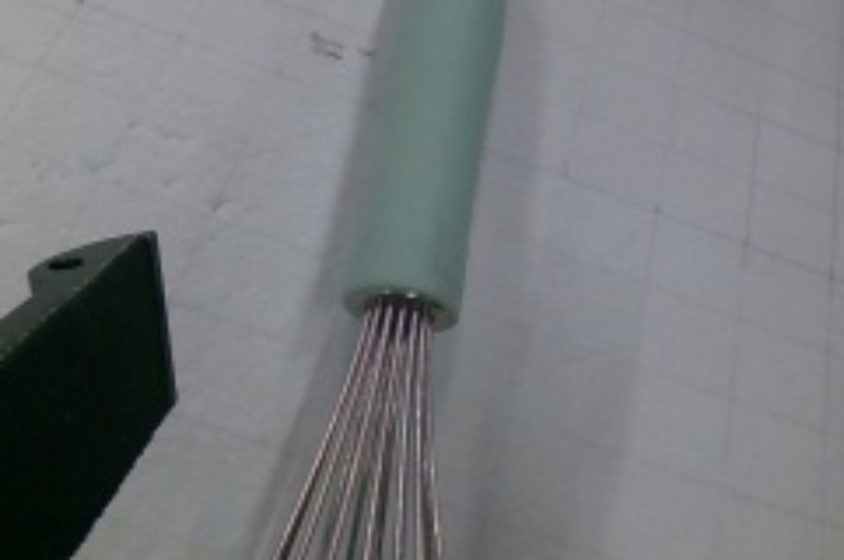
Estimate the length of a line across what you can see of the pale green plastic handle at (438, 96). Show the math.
True size ≈ 2.3 cm
Edge pixels: (380, 87), (487, 104)
Size in the image = √((487 - 380)² + (104 - 87)²) = 108 px
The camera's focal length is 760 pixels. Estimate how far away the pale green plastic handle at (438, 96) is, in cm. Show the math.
Distance = focal length × true size / size in the image = 760 × 2.3 / 108 = 16.2 cm
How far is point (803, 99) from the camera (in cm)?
20.8
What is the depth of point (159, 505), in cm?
13.1
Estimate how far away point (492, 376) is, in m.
0.15
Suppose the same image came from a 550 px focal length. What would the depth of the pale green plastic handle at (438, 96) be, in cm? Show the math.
Distance = focal length × true size / size in the image = 550 × 2.3 / 108 = 11.7 cm
